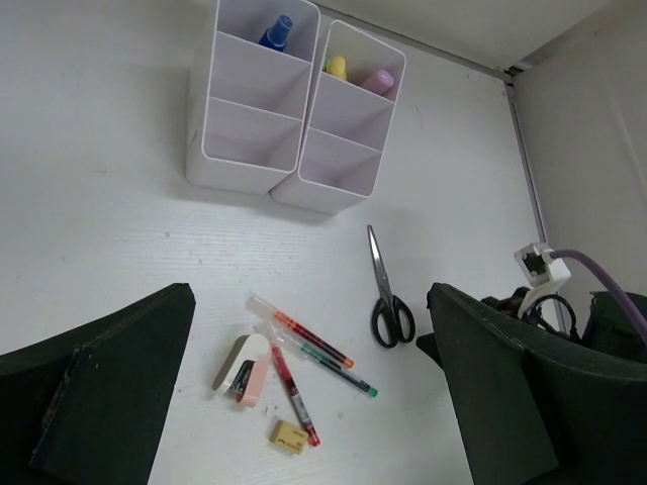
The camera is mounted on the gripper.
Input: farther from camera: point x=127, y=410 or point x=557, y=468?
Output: Point x=127, y=410.
